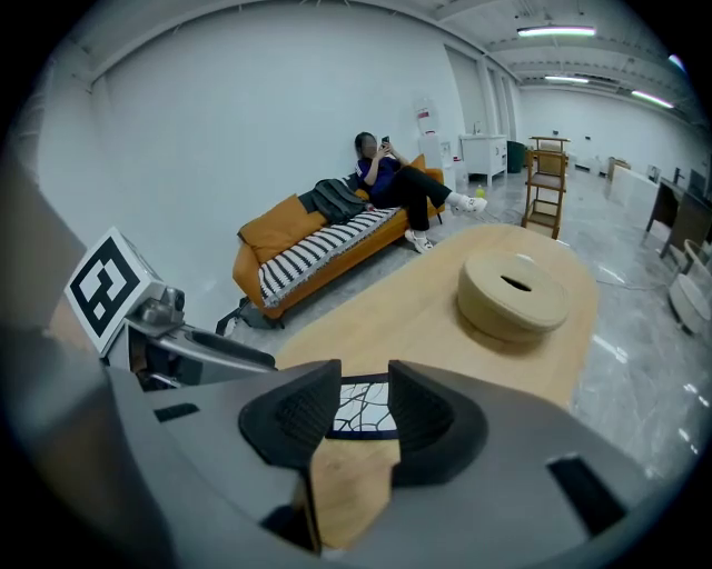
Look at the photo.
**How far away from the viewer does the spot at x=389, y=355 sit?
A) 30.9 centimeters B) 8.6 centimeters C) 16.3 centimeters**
A)

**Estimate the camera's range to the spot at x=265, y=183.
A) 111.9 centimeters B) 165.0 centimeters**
A)

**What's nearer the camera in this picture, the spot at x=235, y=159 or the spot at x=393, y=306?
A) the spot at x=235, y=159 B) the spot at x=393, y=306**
B)

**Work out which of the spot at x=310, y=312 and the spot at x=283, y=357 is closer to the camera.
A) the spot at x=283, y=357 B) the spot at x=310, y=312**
A)

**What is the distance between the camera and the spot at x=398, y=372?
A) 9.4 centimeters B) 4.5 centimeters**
A)

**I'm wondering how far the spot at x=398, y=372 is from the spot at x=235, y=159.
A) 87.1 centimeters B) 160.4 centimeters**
B)

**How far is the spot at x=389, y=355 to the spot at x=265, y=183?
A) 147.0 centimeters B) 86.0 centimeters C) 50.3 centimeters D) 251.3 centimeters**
A)

